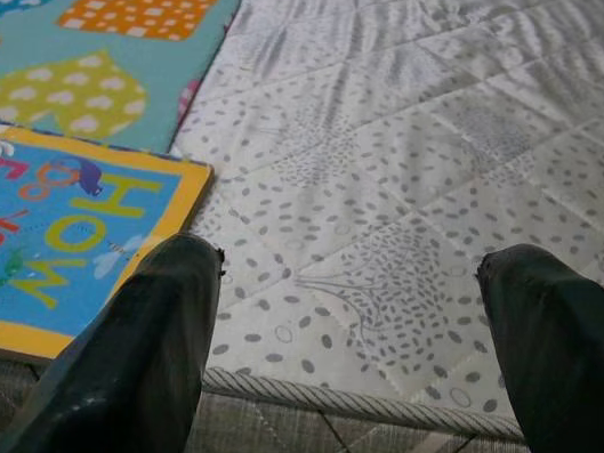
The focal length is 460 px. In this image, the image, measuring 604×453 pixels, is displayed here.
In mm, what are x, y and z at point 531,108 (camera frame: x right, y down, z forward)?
(217, -111, 434)

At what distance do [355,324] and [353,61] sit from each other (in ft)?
1.02

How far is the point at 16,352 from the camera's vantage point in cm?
22.8

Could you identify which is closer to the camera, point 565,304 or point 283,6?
point 565,304

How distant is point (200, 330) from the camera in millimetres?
84

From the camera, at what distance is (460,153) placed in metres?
0.38

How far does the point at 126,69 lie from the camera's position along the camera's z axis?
43.1cm

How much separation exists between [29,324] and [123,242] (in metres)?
0.07

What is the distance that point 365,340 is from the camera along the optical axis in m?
0.26

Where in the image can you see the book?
(53, 243)

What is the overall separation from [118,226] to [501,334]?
254 mm

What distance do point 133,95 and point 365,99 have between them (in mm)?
204

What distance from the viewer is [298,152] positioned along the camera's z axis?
371mm

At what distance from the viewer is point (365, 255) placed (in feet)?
0.98

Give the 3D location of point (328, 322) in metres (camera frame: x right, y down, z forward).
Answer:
(0.015, 0.055, 0.263)

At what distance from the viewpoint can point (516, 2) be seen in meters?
0.62

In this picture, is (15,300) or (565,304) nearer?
(565,304)

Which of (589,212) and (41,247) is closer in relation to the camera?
(41,247)
